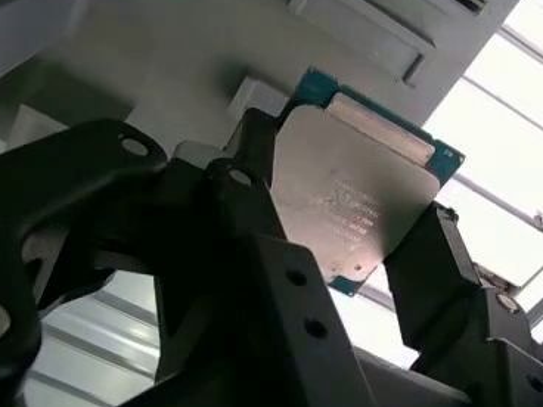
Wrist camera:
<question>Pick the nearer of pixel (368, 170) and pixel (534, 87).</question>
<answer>Pixel (368, 170) is nearer the lens.</answer>
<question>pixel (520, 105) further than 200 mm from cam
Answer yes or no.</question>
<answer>Yes.</answer>
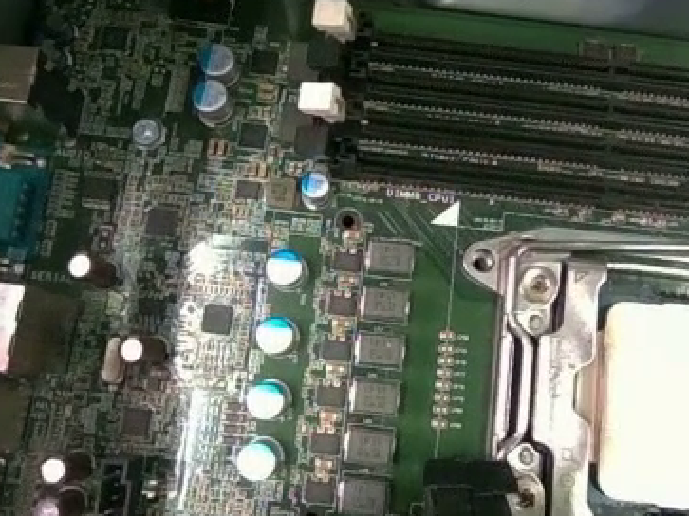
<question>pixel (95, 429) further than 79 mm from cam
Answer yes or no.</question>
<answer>Yes.</answer>
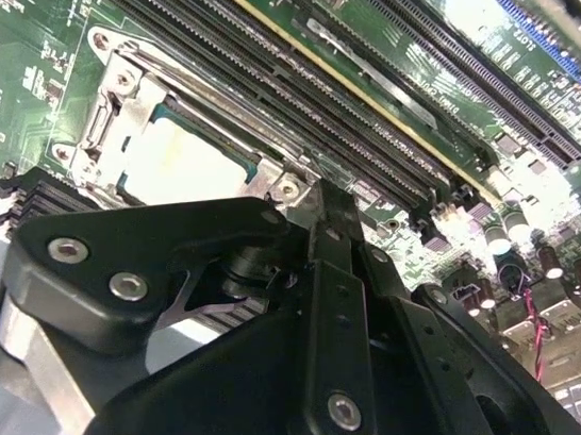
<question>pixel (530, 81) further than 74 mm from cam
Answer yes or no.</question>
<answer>Yes.</answer>
